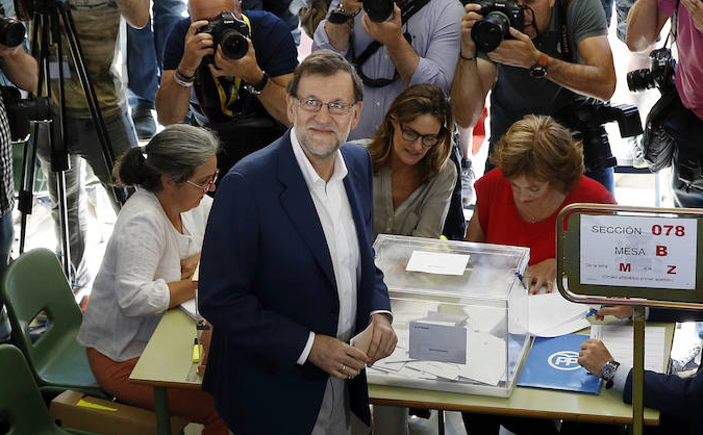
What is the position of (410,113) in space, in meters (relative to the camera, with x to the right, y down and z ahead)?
(0.20, -0.35, 3.52)

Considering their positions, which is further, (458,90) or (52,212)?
(52,212)

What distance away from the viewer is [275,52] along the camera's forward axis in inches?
161

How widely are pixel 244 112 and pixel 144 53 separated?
1272 millimetres

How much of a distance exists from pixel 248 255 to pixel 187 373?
654 mm

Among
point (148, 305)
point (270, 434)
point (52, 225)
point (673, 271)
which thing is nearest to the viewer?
point (673, 271)

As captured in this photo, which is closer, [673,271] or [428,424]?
[673,271]

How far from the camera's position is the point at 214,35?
12.7 feet

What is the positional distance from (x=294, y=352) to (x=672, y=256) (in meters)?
0.95

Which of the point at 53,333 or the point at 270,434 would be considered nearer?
the point at 270,434

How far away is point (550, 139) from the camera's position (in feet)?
11.2

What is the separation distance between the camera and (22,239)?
4.11 m

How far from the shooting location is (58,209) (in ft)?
14.8

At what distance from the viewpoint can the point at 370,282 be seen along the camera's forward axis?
2.76m

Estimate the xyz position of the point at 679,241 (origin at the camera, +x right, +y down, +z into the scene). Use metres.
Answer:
(0.66, 0.05, 2.10)

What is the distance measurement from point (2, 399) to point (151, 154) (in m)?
0.87

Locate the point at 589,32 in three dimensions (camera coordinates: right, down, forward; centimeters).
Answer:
(89, -69, 388)

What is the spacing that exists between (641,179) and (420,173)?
226 centimetres

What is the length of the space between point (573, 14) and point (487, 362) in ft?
5.27

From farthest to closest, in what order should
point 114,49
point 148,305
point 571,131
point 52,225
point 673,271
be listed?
point 52,225 → point 114,49 → point 571,131 → point 148,305 → point 673,271

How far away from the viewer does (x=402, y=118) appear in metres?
3.55

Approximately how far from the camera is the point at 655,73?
395 centimetres

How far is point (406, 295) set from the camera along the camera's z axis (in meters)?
3.01
